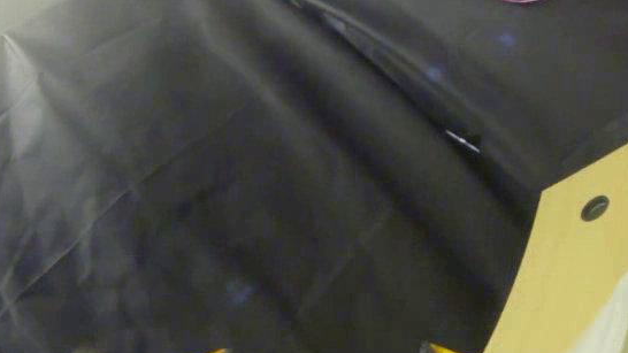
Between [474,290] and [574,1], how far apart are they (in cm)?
76.0

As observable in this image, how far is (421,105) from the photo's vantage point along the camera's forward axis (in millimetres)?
942

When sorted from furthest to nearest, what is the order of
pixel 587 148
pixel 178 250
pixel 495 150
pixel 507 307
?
1. pixel 495 150
2. pixel 587 148
3. pixel 178 250
4. pixel 507 307

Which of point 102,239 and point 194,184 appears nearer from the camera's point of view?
point 102,239

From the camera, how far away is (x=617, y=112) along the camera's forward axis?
0.64 meters

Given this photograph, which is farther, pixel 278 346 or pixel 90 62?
pixel 90 62

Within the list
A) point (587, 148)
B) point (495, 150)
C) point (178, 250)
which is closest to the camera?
point (178, 250)

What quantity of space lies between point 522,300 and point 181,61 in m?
0.90

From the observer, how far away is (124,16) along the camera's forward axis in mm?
863

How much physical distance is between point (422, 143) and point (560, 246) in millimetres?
418

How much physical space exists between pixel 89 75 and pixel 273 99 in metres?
0.45

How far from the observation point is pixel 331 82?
88.9 cm

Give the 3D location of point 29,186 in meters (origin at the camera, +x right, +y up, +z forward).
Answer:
(-0.567, -0.009, 0.597)

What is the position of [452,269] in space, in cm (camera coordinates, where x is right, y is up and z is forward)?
(29.1, -22.0, 73.1)

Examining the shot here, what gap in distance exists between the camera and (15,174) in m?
0.60

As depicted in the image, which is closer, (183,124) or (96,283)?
(96,283)

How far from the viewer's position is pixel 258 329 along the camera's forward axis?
58.0cm

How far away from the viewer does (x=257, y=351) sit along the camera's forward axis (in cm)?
55.9

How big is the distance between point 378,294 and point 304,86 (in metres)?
0.56

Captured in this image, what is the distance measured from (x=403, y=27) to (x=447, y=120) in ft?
0.99

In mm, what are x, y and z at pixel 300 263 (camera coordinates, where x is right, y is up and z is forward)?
(-24, -178, 658)

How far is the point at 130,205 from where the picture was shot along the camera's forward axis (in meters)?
0.63

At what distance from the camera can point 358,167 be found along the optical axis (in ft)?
2.60
